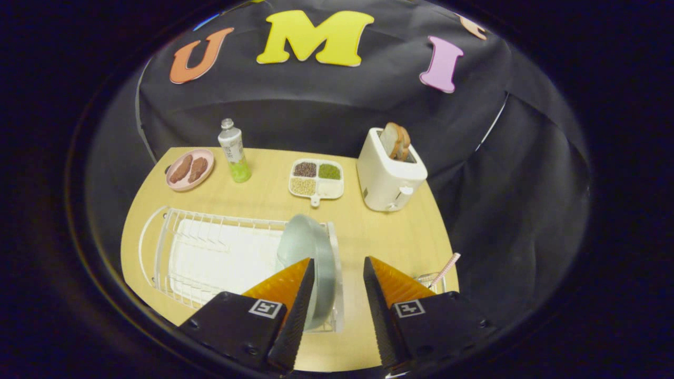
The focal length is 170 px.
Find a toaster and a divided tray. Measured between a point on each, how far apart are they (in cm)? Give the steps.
Toaster: pixel (389, 173), depth ≈ 38.3 cm
Divided tray: pixel (316, 178), depth ≈ 52.1 cm
Difference across the image ≈ 19.1 cm
Depth difference = 52.1 - 38.3 = 13.8 cm
Straight-line distance = √(difference across the image² + depth difference²) = √(19.1² + 13.8²) = 23.6 cm
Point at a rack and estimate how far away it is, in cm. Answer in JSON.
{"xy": [210, 252], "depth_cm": 29.4}
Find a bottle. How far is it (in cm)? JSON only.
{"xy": [234, 150], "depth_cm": 36.4}
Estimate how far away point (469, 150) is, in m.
0.649
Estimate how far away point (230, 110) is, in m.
0.458
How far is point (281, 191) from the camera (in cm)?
47.2
